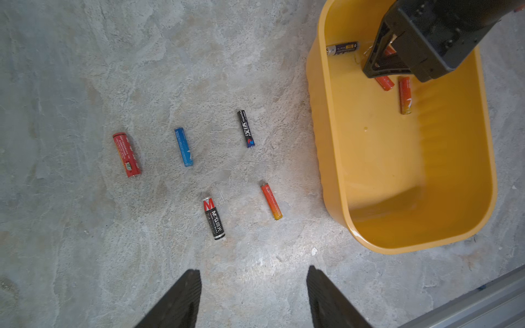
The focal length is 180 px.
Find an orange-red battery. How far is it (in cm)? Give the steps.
Location: (121, 140)
Endpoints: (118, 133), (134, 175)
Size in the image = sqrt((134 - 118)**2 + (175 - 133)**2) = 45 px
True size ~ 4.6 cm
Distance from the camera = focal length * true size / size in the image = 180 * 4.6 / 45 = 18.4 cm
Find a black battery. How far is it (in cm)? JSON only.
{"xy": [210, 211], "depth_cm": 20.6}
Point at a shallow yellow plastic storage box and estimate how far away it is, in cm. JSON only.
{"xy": [407, 170], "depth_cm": 24.1}
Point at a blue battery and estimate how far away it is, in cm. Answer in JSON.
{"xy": [179, 131], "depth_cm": 20.7}
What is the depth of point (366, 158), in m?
0.23
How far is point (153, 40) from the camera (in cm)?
21.3
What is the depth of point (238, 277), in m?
0.22
